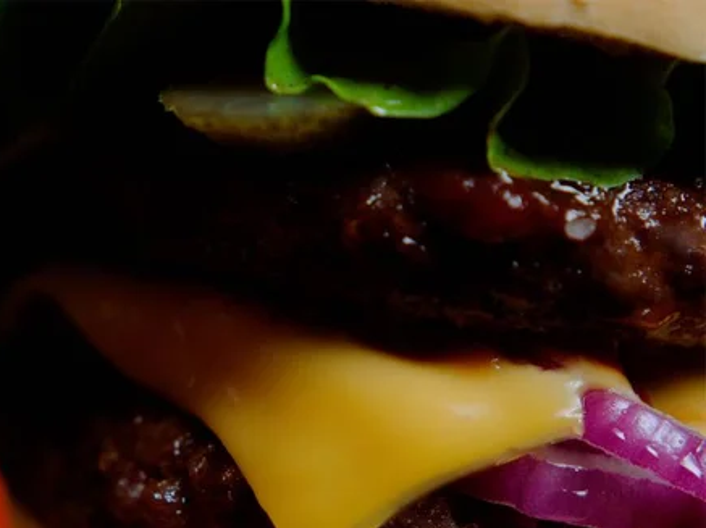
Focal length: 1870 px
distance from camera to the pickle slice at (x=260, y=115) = 9.8 in
